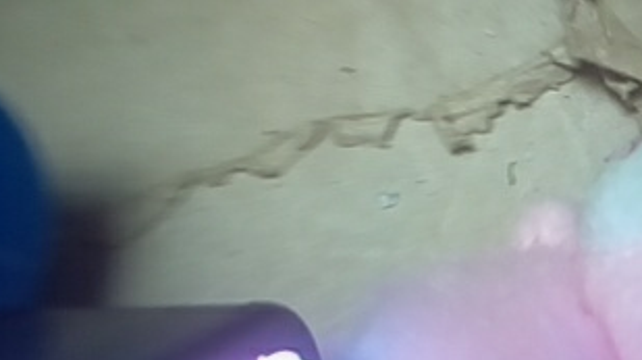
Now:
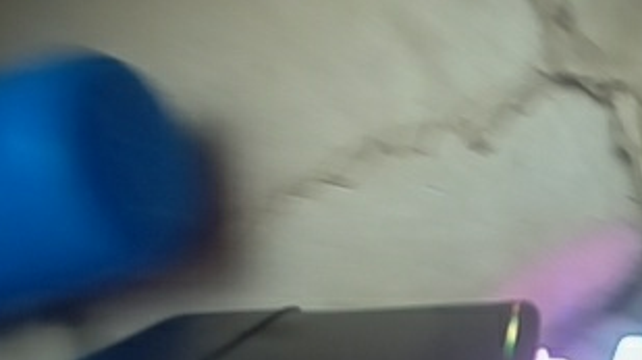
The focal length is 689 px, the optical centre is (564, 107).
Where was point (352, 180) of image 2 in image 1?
[290, 172]
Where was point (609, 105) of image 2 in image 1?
[639, 113]
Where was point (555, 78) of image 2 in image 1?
[573, 67]
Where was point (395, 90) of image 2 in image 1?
[365, 65]
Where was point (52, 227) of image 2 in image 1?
out of view
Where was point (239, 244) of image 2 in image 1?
[129, 239]
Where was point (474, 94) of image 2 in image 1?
[466, 81]
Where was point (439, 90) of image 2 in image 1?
[421, 71]
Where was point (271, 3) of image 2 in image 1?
out of view
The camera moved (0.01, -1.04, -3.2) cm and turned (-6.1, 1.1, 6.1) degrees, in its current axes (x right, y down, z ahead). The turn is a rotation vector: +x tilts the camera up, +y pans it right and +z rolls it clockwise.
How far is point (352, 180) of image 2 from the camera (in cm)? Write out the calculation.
Match in image 1: (290, 172)
Lens distortion: small
With the camera's turn undone = (290, 172) rotated by (6.1, -1.1, -6.1) degrees = (281, 128)
Disparity in x = 281 - 352 = -71 px
Pixels from centre = 281 - 564 = -283 px
Depth = (focal length · move right - pixels from centre · move ahead) / disparity = (689 · 0.01 - (-283) · (-3.2)) / (-71) = (6.89 - 905.6) / (-71) = -898.71 / (-71) = 12.7 cm
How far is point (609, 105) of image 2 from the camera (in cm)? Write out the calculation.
Match in image 1: (639, 113)
Lens distortion: small
With the camera's turn undone = (639, 113) rotated by (6.1, -1.1, -6.1) degrees = (622, 32)
Disparity in y = 32 - 105 = -73 px
Pixels from centre = 32 - 107 = -75 px
Depth = (focal length · move down - pixels from centre · move ahead) / disparity = (689 · (-1.04) - (-75) · (-3.2)) / (-73) = (-716.56 - 240) / (-73) = -956.56 / (-73) = 13.1 cm
